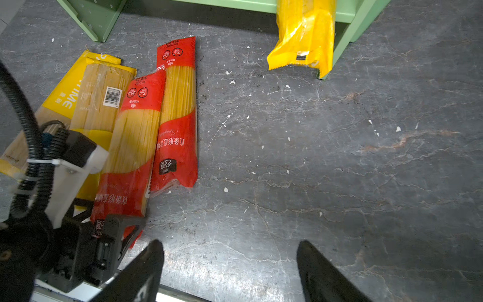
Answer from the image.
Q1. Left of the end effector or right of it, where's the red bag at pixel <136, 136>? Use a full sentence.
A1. The red bag at pixel <136, 136> is positioned to the gripper's left.

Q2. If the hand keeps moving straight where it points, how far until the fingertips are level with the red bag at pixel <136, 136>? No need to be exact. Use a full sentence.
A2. The forward distance from the fingertips along the gripper's pointing direction to the red bag at pixel <136, 136> is 20 centimeters.

